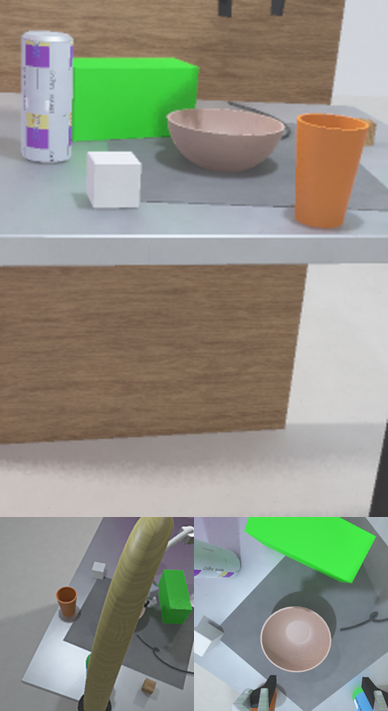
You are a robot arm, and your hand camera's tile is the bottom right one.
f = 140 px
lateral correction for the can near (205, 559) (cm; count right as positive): -15
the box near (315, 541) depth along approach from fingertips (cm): 7
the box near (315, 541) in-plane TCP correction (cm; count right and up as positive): [0, 16]
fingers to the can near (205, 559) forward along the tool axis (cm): 6
